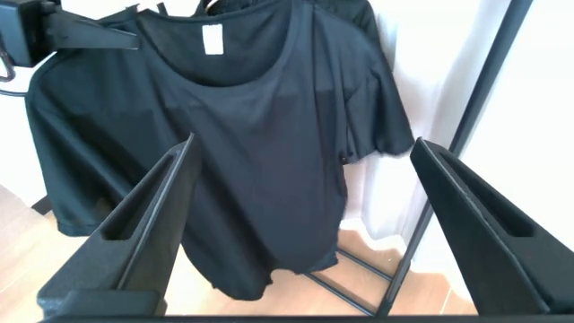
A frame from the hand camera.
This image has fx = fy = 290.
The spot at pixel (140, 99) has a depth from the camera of 34.8cm.
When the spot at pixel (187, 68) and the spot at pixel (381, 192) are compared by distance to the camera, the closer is the spot at pixel (187, 68).
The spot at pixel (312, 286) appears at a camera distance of 117.6cm.
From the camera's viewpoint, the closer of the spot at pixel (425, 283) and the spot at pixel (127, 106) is the spot at pixel (127, 106).
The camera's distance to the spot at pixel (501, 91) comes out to 51.2cm.
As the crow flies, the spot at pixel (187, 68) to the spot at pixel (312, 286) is 106.5cm.
